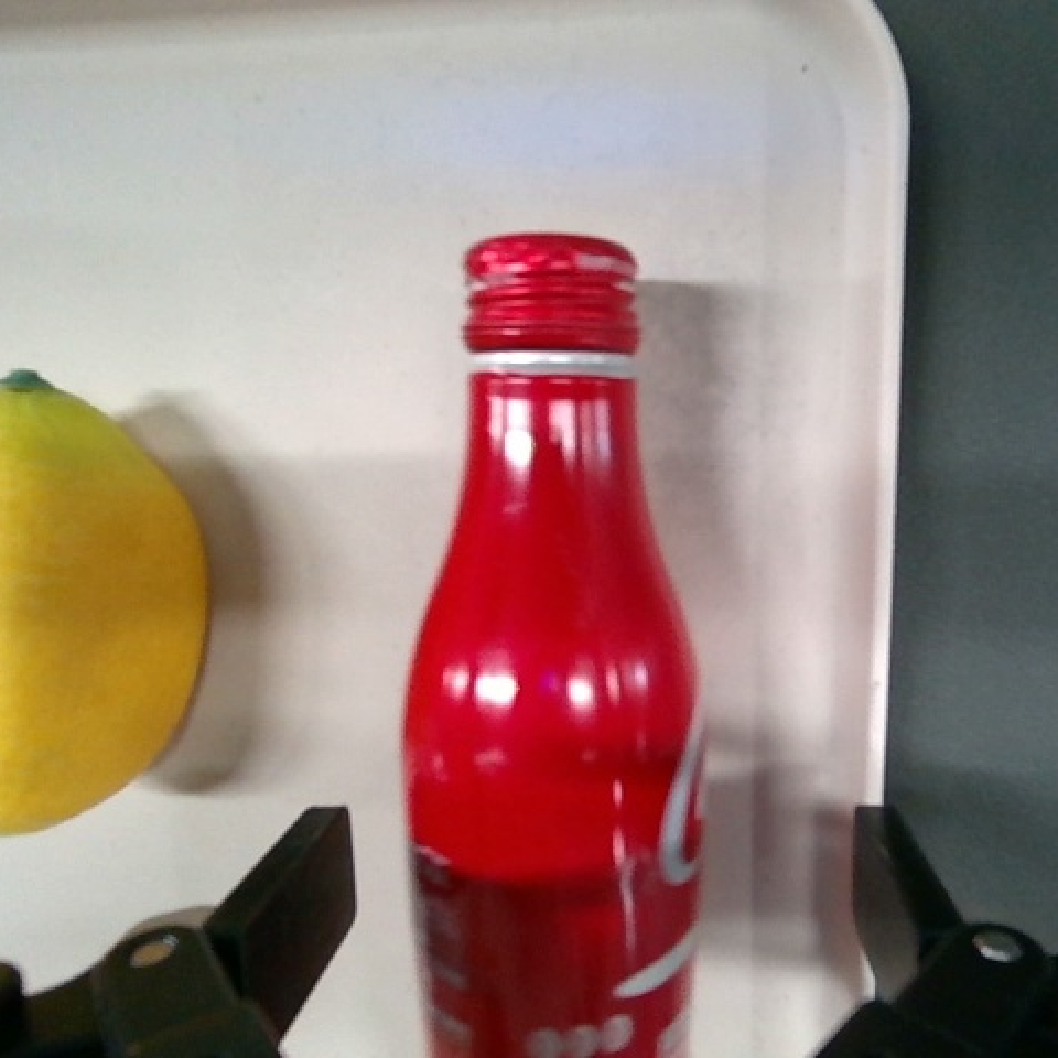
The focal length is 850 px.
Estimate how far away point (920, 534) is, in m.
0.168
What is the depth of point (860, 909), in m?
0.132
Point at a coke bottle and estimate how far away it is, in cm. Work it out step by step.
Position in the image: (558, 706)
Opposite edges: (417, 645), (688, 645)
Span in the image = 688 − 417 = 271 px
True span ≈ 4.4 cm
Depth = focal length × true span ÷ span in the image = 850 × 4.4 ÷ 271 = 13.8 cm
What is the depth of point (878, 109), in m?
0.155
